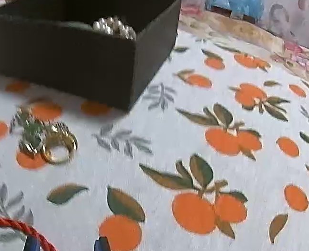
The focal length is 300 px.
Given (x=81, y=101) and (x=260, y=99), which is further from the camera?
(x=260, y=99)

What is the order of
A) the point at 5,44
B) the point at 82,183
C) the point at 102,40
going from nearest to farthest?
the point at 82,183
the point at 102,40
the point at 5,44

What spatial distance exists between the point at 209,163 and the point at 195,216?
0.138 ft

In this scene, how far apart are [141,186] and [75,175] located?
37 millimetres

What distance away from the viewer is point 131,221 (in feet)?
0.468

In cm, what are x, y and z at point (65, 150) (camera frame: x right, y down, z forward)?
(-5.3, 1.5, 17.1)

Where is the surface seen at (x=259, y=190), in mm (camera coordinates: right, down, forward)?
(68, 37, 174)

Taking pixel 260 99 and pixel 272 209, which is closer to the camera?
pixel 272 209

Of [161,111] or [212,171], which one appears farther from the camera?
[161,111]

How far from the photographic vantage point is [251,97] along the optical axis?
25.6cm

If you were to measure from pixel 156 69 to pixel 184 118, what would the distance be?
0.059 meters

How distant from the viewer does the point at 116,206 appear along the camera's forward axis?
0.484ft

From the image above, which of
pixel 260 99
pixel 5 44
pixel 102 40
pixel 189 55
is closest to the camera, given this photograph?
pixel 102 40

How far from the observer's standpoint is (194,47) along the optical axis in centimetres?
31.1

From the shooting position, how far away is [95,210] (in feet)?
0.470

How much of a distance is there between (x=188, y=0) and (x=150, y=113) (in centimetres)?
201.7

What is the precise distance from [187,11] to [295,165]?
1.263 m

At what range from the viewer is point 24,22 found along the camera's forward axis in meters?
0.183

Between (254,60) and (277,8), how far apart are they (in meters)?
1.860

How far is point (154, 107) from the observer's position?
0.713ft

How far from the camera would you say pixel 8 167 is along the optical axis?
15.3cm

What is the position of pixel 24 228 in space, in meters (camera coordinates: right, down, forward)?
(-0.062, 0.050, 0.126)

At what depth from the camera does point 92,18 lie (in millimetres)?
299
